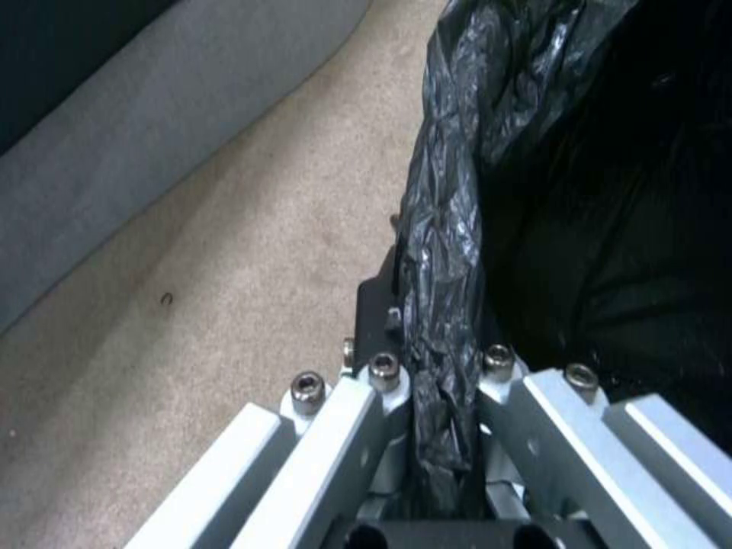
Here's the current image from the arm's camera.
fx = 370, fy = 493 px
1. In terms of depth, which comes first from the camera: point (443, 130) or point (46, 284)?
point (443, 130)
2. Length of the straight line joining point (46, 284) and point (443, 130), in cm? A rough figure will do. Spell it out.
fifty-nine centimetres
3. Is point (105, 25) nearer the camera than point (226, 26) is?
yes
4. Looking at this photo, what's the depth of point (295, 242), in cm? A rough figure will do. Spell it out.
fifty centimetres
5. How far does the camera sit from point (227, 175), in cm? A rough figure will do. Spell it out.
fifty-six centimetres
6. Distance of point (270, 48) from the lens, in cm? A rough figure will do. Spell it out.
fifty-five centimetres
